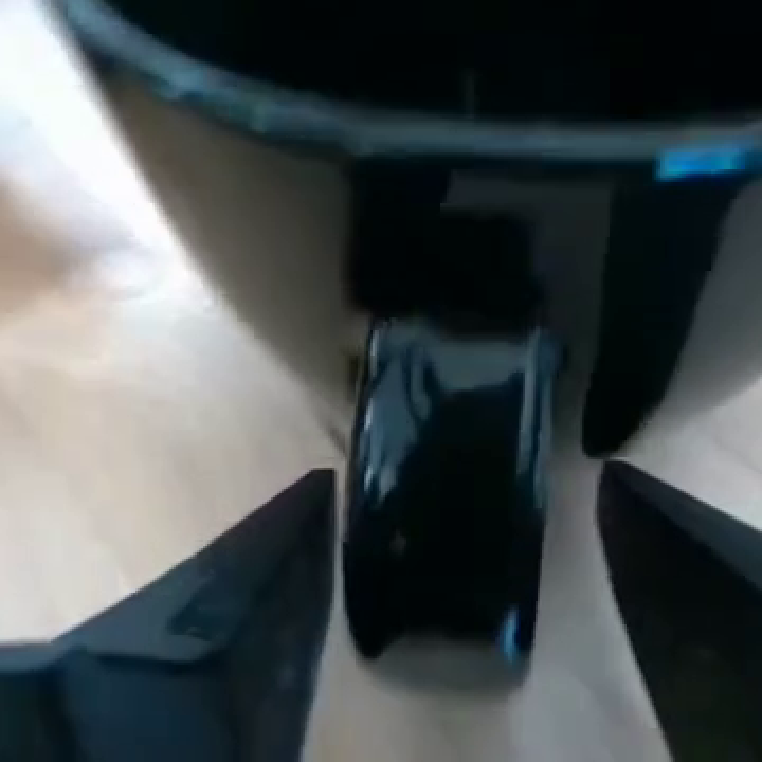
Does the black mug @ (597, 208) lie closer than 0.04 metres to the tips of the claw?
no
